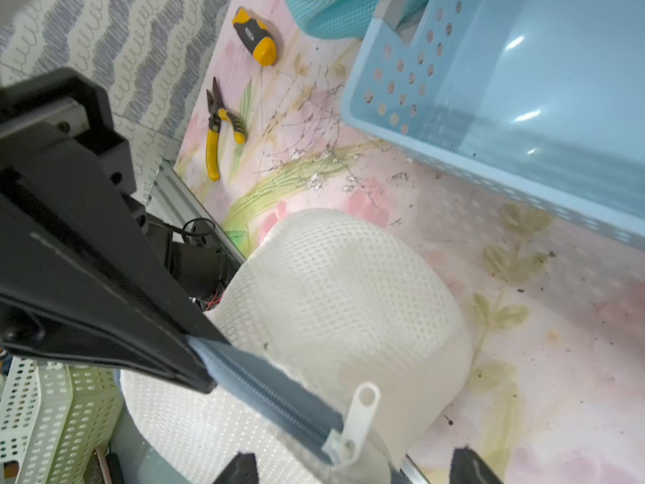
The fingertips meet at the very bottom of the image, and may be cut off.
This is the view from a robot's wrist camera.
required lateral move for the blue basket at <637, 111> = right
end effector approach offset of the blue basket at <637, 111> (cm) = 15.4
